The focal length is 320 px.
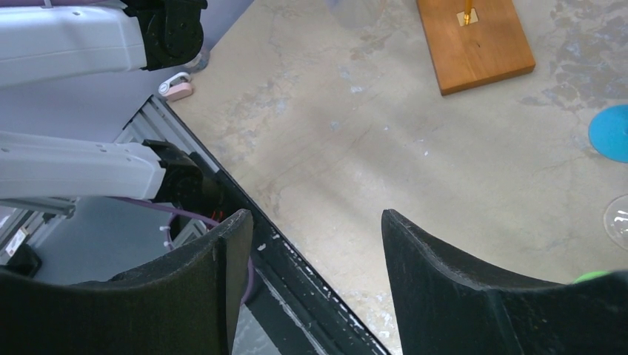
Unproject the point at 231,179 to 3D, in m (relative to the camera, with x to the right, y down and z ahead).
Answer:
(-0.156, -0.006, 0.565)

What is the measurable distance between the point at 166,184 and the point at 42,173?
0.422ft

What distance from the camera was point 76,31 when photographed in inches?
10.35

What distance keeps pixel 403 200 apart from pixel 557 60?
0.28 meters

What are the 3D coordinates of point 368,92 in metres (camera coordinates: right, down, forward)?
(0.077, -0.143, 0.510)

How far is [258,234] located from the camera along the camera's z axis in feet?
1.67

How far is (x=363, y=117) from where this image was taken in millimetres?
502

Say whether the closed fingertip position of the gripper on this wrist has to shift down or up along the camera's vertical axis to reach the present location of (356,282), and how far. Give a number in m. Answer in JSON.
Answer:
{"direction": "down", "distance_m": 0.122}

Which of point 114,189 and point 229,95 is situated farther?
point 229,95

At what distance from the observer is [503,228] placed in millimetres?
398

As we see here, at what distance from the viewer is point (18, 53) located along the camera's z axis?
0.806 ft

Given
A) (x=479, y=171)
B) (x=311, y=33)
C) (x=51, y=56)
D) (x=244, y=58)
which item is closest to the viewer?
(x=51, y=56)

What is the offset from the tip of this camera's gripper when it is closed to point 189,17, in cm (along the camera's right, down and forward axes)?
(-12.6, -17.7, 16.1)

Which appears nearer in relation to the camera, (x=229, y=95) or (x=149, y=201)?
(x=149, y=201)

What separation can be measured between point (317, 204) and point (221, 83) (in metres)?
0.32

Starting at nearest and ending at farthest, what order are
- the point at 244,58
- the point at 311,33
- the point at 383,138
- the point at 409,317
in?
1. the point at 409,317
2. the point at 383,138
3. the point at 311,33
4. the point at 244,58

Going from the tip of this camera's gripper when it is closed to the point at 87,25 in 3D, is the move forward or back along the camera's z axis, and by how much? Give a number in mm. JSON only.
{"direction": "forward", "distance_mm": 116}

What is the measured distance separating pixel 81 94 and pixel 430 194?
0.63 m

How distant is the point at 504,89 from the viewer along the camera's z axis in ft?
1.44

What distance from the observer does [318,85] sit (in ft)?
1.79

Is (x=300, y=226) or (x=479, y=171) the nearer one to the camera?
(x=479, y=171)

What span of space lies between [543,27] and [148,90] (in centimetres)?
70.8

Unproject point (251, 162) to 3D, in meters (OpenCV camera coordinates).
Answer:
(-0.118, -0.035, 0.553)

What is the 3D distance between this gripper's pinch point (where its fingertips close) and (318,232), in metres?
0.34

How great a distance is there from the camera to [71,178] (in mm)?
332

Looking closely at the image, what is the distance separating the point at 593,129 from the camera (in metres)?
0.39

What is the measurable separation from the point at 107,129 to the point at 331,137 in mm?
481
